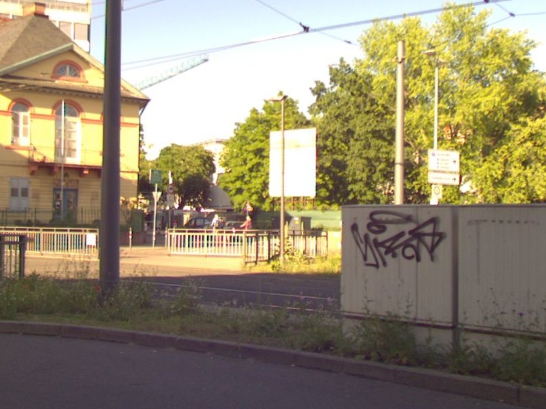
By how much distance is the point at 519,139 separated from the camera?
202ft

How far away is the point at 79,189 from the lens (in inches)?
1568

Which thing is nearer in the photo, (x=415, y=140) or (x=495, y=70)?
(x=495, y=70)

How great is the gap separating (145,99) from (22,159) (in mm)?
8660

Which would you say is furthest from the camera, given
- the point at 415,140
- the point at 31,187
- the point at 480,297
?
the point at 415,140

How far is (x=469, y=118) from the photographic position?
57456mm

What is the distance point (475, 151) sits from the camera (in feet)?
209

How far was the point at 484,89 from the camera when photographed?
6161 cm

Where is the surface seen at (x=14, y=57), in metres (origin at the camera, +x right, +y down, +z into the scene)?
(-15.53, -8.56, 39.08)

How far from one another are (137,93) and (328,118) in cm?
2912

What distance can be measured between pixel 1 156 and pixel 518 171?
45151mm

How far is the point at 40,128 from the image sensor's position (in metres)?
38.4

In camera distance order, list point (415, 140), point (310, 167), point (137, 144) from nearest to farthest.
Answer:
point (137, 144), point (310, 167), point (415, 140)

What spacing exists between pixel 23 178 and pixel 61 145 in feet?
10.4

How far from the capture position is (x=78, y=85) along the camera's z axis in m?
39.4

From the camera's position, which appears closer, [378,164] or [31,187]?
[31,187]

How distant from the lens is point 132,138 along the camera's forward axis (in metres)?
42.0

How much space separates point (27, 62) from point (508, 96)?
141 feet

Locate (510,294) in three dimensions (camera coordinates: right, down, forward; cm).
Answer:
(197, 72, 572)

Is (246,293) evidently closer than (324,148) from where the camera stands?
Yes

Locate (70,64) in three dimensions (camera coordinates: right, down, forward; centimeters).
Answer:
(-1226, -822, 3959)

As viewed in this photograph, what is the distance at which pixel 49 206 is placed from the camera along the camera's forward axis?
3865 cm

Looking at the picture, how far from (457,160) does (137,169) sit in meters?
20.2
